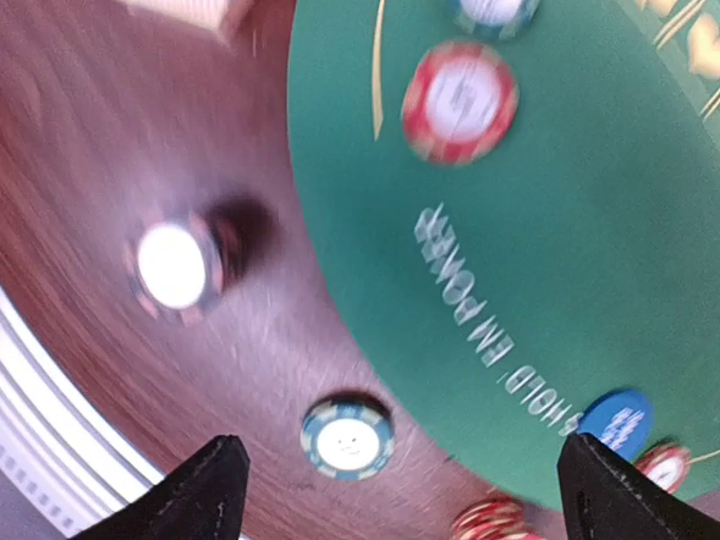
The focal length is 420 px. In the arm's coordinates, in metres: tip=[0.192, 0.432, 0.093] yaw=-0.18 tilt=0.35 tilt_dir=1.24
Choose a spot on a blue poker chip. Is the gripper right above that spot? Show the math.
Blue poker chip: at (346, 439)
Where the gripper would land: (392, 362)
Gap right in the picture ≈ -0.020 m
Gap up in the picture ≈ -0.034 m
Picture right, in the arm's axes = (cos(yaw), sin(yaw)) = (cos(-0.18), sin(-0.18)) = (0.984, -0.179)
Picture up, in the arm's axes = (-sin(yaw), cos(yaw)) = (0.179, 0.984)
Move = gap right × picture right + gap up × picture up = -0.020 × (0.984, -0.179) + (-0.034) × (0.179, 0.984) = (-0.026, -0.030) m
Goal = tip + move = (0.192, 0.432) + (-0.026, -0.030) = (0.166, 0.402) m
Length of the move = √((-0.026)² + (-0.030)²) = 0.040 m
Lined up (within 0.02 m)? 0.040 ≥ 0.02, so no
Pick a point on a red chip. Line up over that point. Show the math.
Red chip: at (460, 105)
Where the gripper would land: (392, 362)
Gap right in the picture ≈ 0.026 m
Gap up in the picture ≈ 0.101 m
Picture right, in the arm's axes = (cos(yaw), sin(yaw)) = (cos(-0.18), sin(-0.18)) = (0.984, -0.179)
Picture up, in the arm's axes = (-sin(yaw), cos(yaw)) = (0.179, 0.984)
Move = gap right × picture right + gap up × picture up = 0.026 × (0.984, -0.179) + 0.101 × (0.179, 0.984) = (0.044, 0.095) m
Goal = tip + move = (0.192, 0.432) + (0.044, 0.095) = (0.236, 0.527) m
Length of the move = √(0.044² + 0.095²) = 0.105 m
Lined up before moving (within 0.02 m)? 0.105 ≥ 0.02, so no
